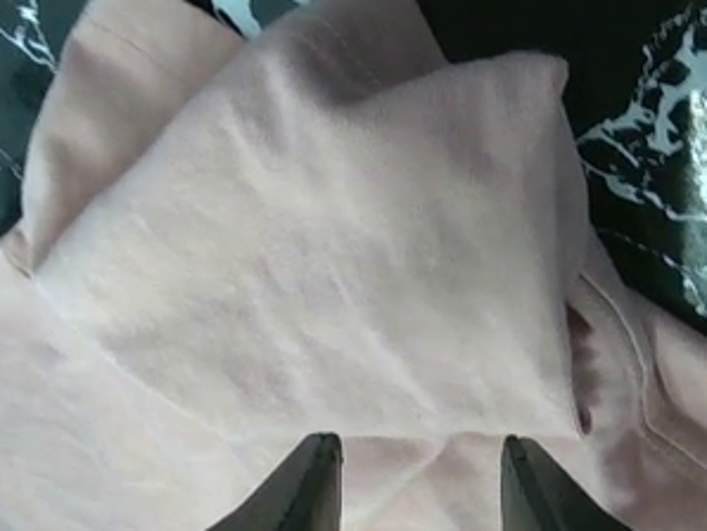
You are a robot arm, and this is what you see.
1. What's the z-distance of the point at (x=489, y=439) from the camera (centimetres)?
Roughly 22.6 centimetres from the viewpoint.
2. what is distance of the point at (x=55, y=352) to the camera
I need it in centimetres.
Estimated at 33.4 centimetres.
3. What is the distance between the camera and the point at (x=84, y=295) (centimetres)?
It's about 21.5 centimetres away.
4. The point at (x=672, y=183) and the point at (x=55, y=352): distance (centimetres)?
Straight line: 23.9 centimetres.
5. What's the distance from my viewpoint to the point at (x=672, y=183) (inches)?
The depth is 6.4 inches.
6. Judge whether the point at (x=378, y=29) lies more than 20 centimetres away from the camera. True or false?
false
